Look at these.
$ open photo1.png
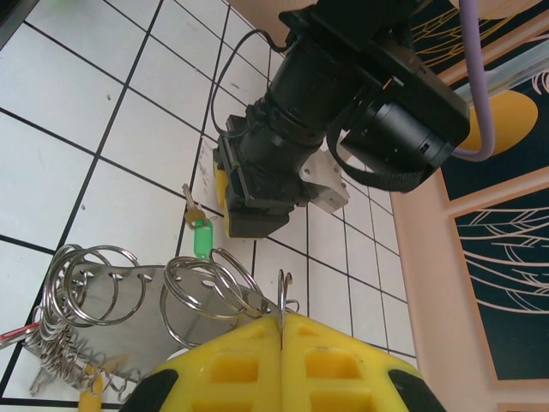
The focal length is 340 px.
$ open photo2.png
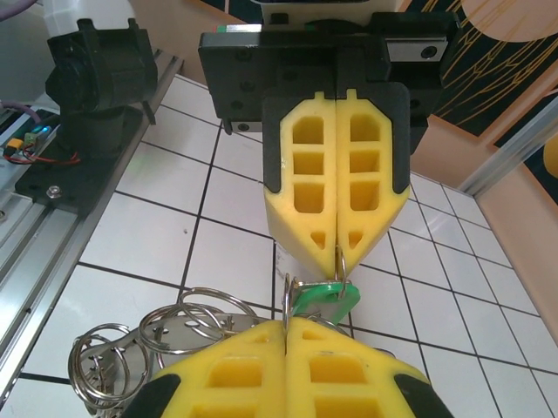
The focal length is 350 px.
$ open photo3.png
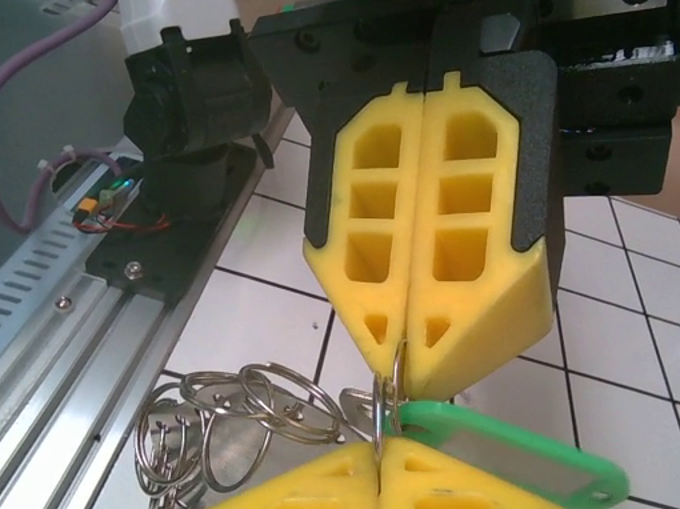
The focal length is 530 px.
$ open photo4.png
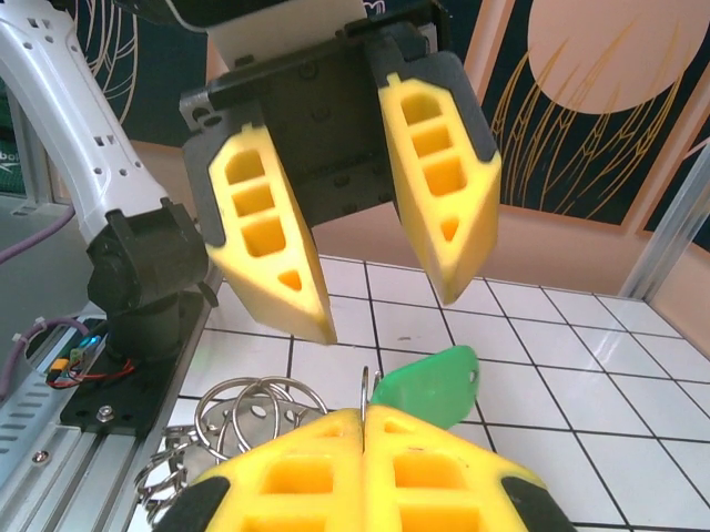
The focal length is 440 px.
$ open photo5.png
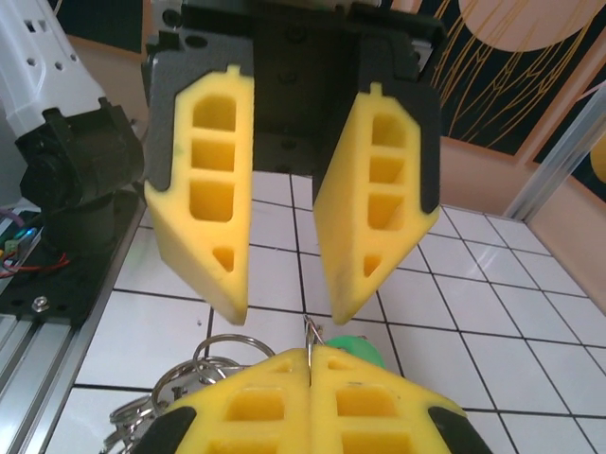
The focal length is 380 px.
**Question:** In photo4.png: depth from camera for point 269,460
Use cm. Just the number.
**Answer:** 6.9

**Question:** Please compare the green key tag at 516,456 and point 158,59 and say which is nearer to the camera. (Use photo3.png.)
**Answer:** green key tag at 516,456

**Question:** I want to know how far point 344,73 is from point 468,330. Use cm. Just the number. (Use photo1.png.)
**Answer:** 59.0

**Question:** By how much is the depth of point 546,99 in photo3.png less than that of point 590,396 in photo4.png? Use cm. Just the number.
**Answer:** 41.3

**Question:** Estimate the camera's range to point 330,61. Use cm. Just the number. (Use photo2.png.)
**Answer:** 12.8

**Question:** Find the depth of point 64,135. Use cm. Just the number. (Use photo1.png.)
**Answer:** 29.9

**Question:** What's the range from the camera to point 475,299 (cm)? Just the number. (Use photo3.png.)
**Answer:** 9.6

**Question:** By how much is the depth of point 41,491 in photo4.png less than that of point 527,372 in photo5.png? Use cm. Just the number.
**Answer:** 13.6

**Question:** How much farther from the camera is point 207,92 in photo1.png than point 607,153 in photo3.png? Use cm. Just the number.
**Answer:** 32.3

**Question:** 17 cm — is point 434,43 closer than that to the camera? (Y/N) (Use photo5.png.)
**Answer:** Y

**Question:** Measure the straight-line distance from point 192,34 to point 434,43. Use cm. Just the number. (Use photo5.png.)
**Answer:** 8.2

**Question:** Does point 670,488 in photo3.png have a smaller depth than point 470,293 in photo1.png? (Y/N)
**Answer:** Y

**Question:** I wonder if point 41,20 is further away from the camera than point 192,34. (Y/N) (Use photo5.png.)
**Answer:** Y

